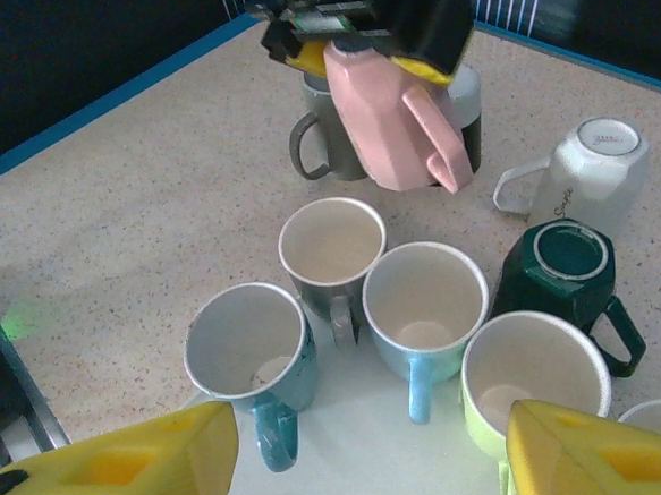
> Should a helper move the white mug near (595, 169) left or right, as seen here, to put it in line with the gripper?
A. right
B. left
B. left
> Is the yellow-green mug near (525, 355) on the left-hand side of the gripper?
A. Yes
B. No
B. No
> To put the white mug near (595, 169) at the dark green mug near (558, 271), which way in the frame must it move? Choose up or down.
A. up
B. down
B. down
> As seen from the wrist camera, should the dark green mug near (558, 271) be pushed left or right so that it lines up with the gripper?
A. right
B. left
B. left
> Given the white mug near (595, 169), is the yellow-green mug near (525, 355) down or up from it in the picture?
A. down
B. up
A. down
